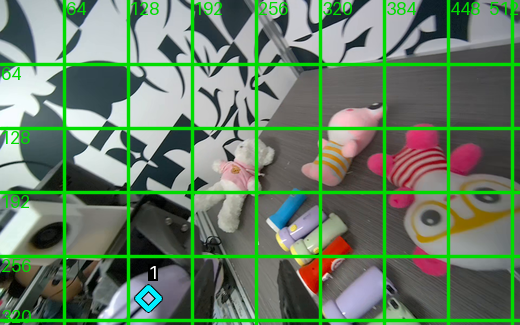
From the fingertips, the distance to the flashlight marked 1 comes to 6.3 cm.
